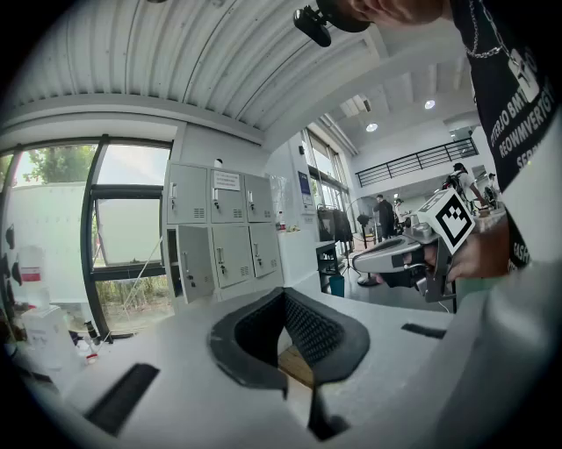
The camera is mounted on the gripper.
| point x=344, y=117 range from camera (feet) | 13.4 |
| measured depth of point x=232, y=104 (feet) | 4.4 |
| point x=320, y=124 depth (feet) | 13.3 |
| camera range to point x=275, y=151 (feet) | 7.1 |
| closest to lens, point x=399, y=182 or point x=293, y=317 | point x=293, y=317 |
